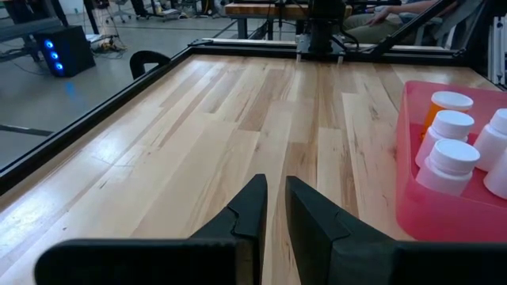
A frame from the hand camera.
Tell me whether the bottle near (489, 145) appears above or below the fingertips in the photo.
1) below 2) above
2
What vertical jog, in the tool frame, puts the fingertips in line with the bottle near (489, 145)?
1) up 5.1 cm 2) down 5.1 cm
2
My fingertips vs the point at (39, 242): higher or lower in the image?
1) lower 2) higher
2
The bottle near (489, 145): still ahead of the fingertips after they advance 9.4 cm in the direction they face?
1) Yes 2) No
1
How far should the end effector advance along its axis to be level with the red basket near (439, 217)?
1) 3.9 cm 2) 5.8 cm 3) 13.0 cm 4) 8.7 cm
4
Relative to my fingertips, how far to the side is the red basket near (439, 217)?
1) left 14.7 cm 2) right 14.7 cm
2
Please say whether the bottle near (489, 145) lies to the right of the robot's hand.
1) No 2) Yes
2
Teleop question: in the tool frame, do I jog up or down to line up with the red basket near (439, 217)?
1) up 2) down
2
